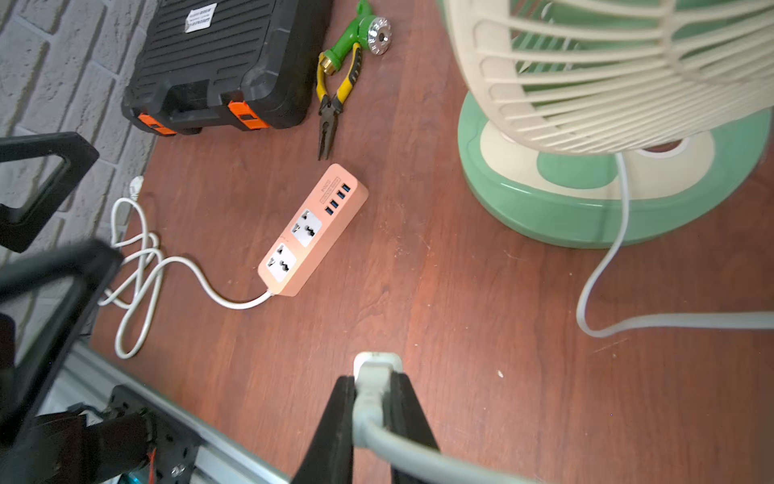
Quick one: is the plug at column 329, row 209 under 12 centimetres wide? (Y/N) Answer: Y
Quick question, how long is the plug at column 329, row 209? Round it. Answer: around 16 centimetres
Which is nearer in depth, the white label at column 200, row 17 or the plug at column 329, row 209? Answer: The plug, by the look of it.
